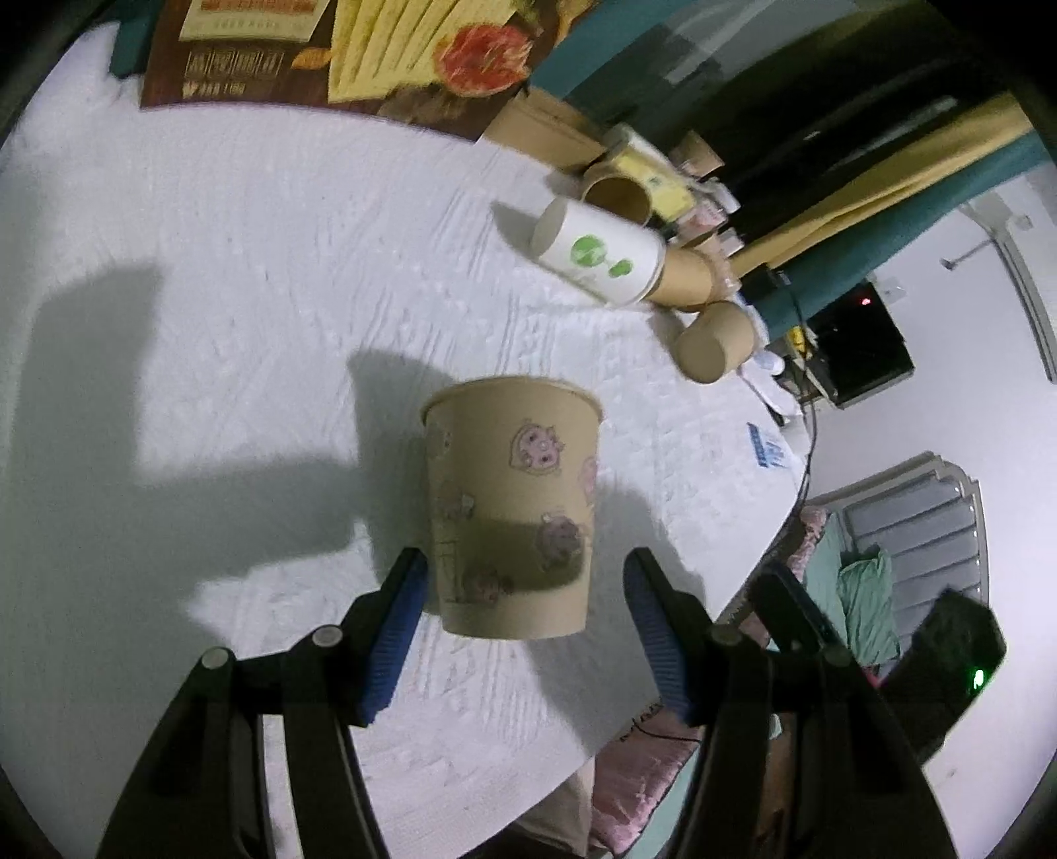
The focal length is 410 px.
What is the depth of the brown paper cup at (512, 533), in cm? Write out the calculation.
Physical span ≈ 8.3 cm
Endpoints: (512, 376), (512, 639)
Span in pixels = 639 − 376 = 263 px
Depth = focal length × physical span ÷ span in pixels = 410 × 8.3 ÷ 263 = 12.9 cm
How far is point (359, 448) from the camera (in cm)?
15.7
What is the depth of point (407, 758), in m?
0.119
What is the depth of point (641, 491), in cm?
25.7
